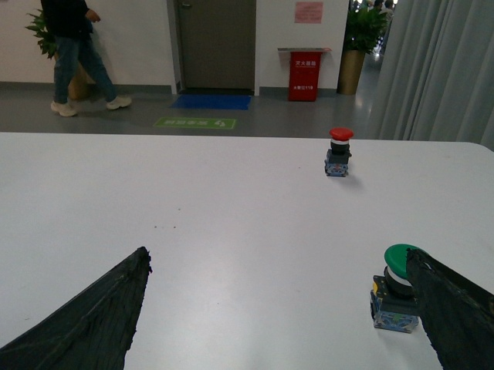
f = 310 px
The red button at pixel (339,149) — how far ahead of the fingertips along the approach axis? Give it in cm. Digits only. 37.9
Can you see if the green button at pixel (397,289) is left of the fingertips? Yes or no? no
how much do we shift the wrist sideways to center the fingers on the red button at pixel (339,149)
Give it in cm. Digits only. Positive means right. 13.6
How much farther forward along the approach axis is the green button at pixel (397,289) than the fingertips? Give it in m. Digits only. 0.096
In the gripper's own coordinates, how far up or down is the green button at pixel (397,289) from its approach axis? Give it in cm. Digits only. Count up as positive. -12.3
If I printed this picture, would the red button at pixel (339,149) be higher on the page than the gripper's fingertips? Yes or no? yes
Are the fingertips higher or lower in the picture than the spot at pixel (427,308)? higher
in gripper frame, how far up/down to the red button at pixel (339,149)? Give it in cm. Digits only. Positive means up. -12.2
